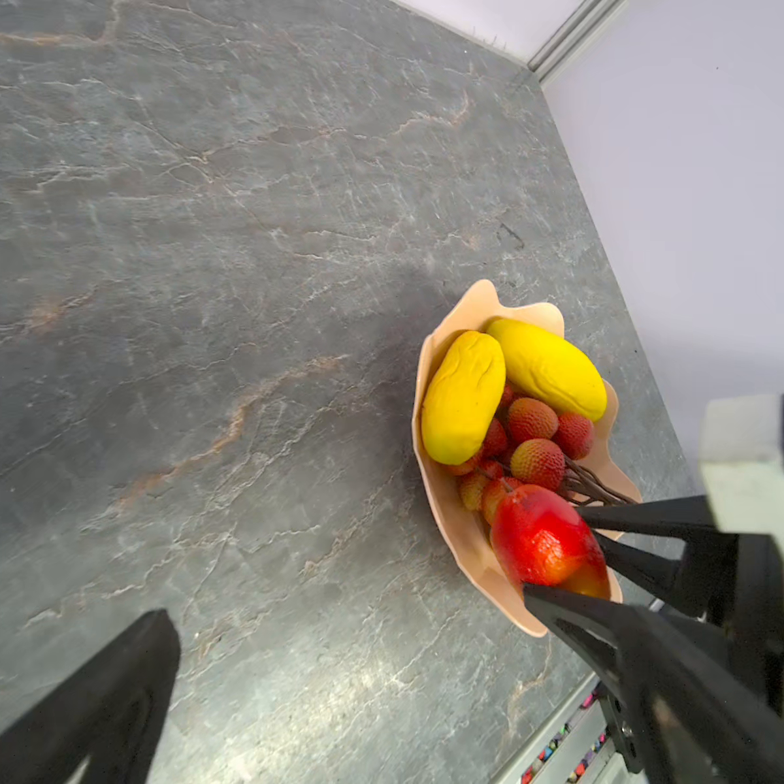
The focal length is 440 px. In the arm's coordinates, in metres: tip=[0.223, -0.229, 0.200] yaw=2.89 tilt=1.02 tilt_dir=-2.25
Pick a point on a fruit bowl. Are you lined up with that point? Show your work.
Fruit bowl: pixel (458, 319)
Spot straight below the gripper: (182, 616)
Gap right in the image ~ 0.158 m
Gap up in the image ~ 0.192 m
Image right, in the arm's axes = (cos(yaw), sin(yaw)) = (cos(2.89), sin(2.89)) = (-0.969, 0.249)
Image up, in the arm's axes = (-sin(yaw), cos(yaw)) = (-0.249, -0.969)
Move = gap right * image right + gap up * image up = 0.158 * (-0.969, 0.249) + 0.192 * (-0.249, -0.969) = (-0.201, -0.147) m
Goal = tip + move = (0.223, -0.229) + (-0.201, -0.147) = (0.022, -0.376) m
Distance to move = sqrt((-0.201)**2 + (-0.147)**2) = 0.249 m
Lined up (within 0.02 m)? 0.249 >= 0.02, so no
